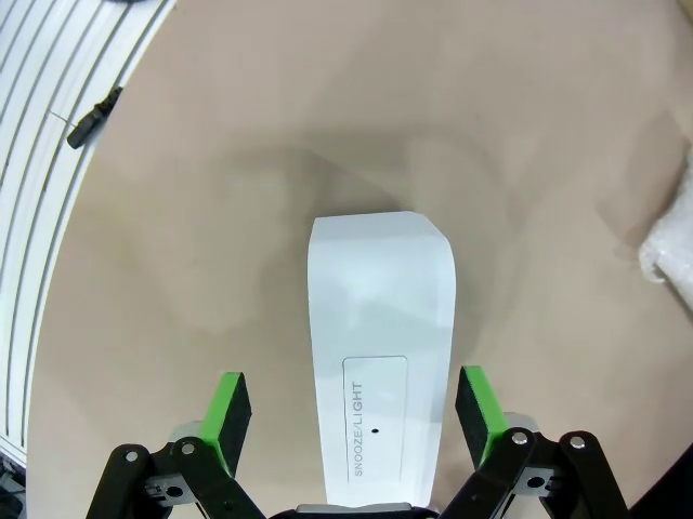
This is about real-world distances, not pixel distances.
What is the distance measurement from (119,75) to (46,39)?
4.11 inches

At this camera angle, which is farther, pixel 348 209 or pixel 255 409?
pixel 255 409

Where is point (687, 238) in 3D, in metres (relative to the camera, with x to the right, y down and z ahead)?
(0.190, -0.017, 0.160)

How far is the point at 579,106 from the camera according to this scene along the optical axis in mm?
170

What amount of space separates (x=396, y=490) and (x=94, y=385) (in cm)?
19.0

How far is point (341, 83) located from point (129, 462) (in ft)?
0.546

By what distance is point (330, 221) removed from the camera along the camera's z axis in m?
0.158

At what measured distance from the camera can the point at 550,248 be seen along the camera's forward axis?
19.5 centimetres

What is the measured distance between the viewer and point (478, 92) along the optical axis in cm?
16.7

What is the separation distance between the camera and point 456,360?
214mm

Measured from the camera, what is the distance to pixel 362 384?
5.12 inches

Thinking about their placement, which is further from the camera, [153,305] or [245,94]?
[153,305]

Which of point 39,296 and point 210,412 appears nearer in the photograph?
point 210,412

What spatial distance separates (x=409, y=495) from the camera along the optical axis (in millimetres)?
153

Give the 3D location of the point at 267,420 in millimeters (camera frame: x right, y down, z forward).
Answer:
(-47, 90, 220)

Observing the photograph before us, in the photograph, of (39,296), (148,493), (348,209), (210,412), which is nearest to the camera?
(148,493)

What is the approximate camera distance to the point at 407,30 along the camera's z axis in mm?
156

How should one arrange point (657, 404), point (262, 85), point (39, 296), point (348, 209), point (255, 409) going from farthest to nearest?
point (39, 296)
point (657, 404)
point (255, 409)
point (348, 209)
point (262, 85)

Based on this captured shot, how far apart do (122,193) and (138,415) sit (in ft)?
0.459

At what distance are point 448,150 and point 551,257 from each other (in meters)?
0.084

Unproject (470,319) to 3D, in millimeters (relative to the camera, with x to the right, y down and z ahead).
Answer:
(67, 28, 206)

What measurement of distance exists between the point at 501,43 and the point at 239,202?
148 mm

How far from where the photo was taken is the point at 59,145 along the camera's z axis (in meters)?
0.275
